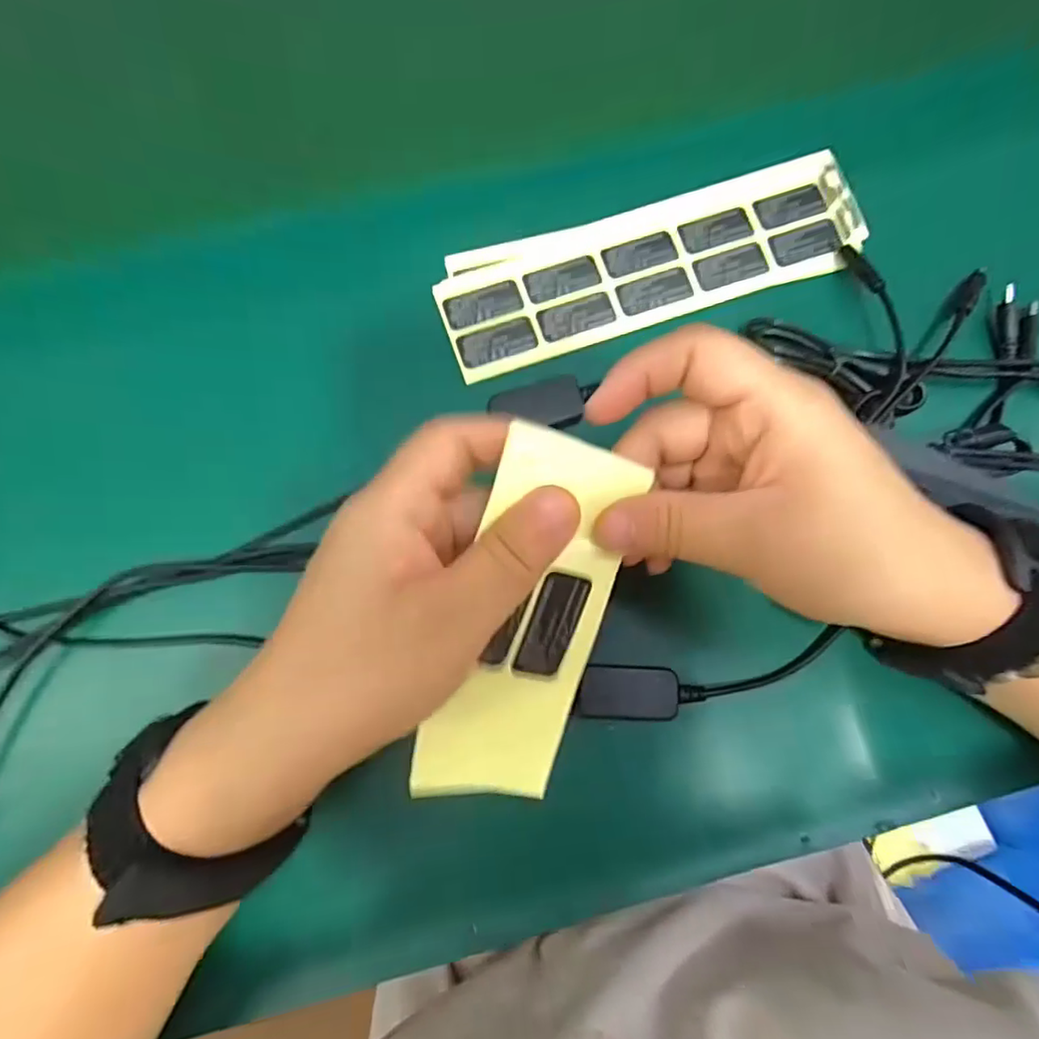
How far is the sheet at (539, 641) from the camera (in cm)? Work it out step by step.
Edges: (584, 441), (477, 794)
Real span ~ 11.9 cm
Span in pixels = sqrt((584 - 477)**2 + (794 - 441)**2) = 369 px
Focal length ~ 590 px
Depth = focal length * real span / span in pixels = 590 * 11.9 / 369 = 19.0 cm
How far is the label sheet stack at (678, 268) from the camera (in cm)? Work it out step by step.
Edges: (444, 326), (855, 196)
Real span ~ 21.3 cm
Span in pixels = sqrt((855 - 444)**2 + (326 - 196)**2) = 431 px
Depth = focal length * real span / span in pixels = 590 * 21.3 / 431 = 29.2 cm
